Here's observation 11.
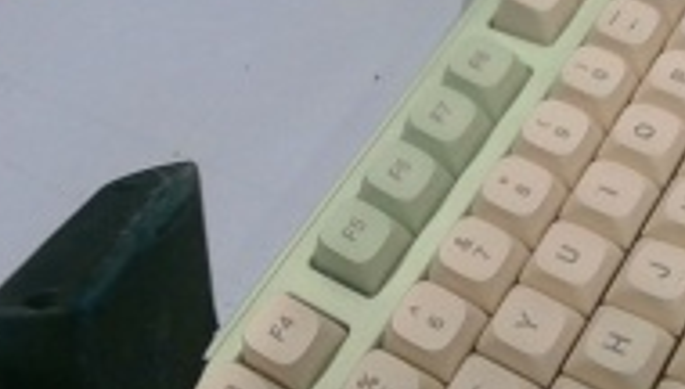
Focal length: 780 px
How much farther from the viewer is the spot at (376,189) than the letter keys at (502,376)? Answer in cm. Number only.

3.0

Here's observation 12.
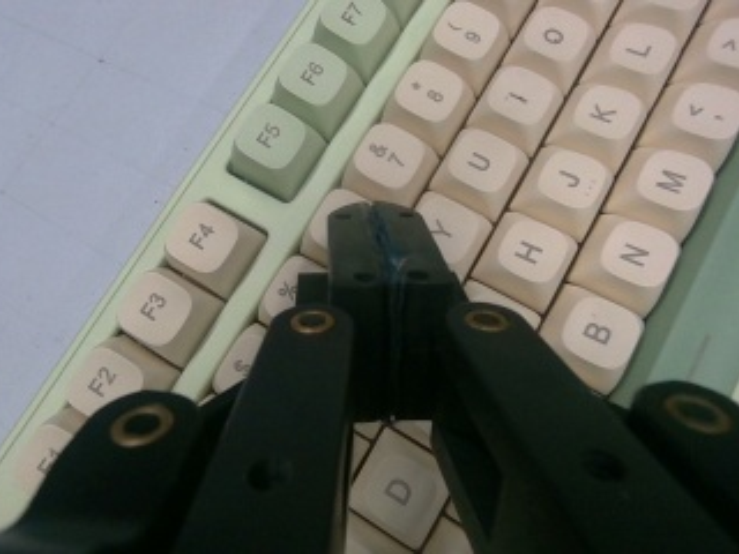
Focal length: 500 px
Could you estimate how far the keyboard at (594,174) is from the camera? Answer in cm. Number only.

11.2

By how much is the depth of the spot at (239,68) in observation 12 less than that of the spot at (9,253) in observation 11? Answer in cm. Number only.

9.9

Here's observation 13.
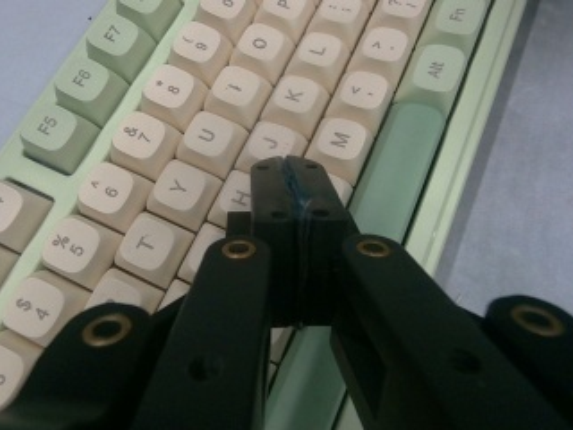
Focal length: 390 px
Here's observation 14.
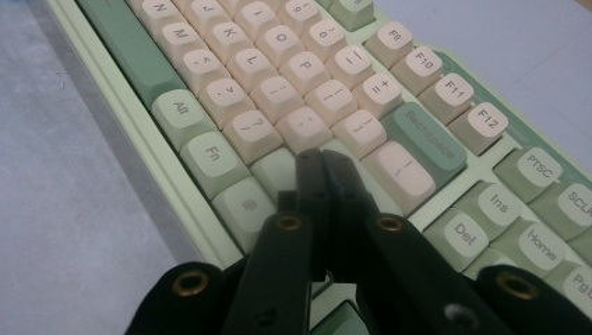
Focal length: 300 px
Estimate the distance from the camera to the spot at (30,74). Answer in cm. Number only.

14.3

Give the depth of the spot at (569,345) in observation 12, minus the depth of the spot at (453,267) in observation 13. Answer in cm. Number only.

-2.9

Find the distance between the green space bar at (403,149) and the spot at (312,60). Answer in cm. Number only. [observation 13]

4.2

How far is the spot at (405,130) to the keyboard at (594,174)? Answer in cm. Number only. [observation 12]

4.3

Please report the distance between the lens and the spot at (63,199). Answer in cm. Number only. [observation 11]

27.9

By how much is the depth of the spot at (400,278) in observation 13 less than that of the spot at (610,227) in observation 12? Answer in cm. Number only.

4.0

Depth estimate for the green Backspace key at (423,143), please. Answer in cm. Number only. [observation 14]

12.1

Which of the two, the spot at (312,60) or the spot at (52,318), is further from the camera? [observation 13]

spot at (312,60)

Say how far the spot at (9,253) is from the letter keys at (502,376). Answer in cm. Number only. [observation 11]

18.5

